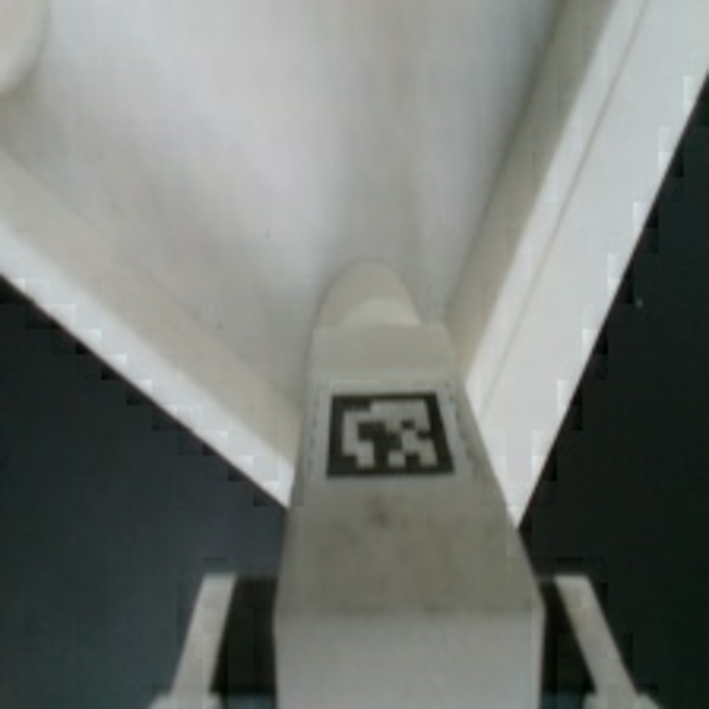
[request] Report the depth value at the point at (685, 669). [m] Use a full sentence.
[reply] The point at (685, 669) appears at a camera distance of 0.200 meters.
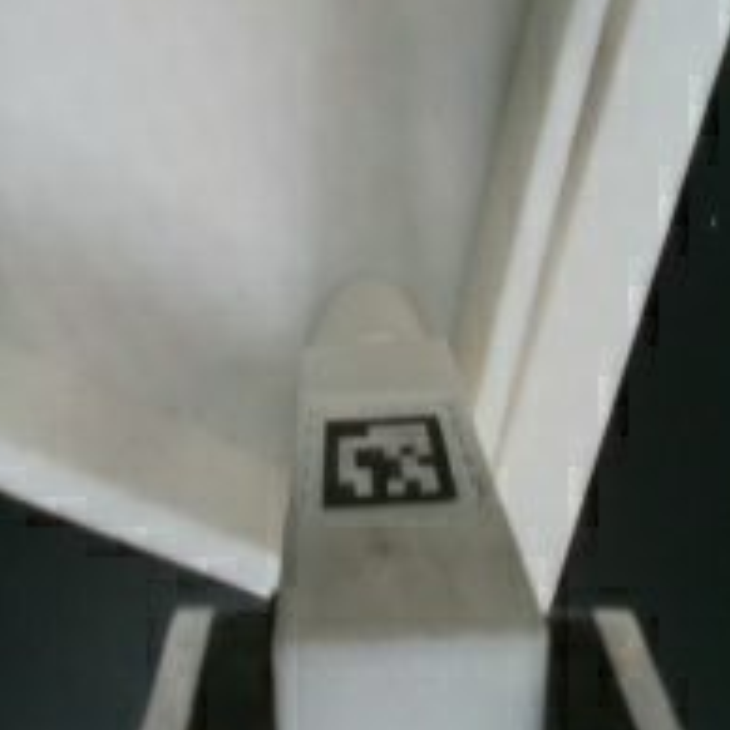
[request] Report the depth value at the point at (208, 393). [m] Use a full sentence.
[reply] The point at (208, 393) appears at a camera distance of 0.150 meters.
